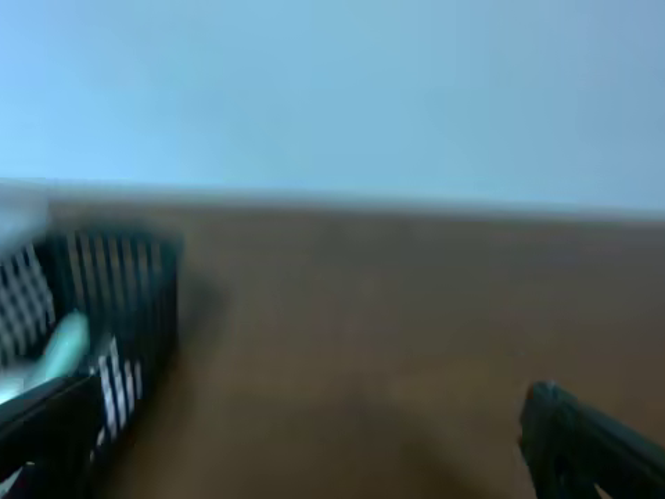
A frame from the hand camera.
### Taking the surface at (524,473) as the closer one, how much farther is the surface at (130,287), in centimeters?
7.4

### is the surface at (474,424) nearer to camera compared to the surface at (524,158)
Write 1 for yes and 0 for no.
1

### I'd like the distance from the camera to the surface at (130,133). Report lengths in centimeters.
56.2

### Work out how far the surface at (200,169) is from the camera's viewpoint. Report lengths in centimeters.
58.8

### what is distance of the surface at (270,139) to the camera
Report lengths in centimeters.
56.8

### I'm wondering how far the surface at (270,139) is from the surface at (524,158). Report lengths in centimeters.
32.6

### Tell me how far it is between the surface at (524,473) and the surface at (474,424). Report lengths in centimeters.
4.2

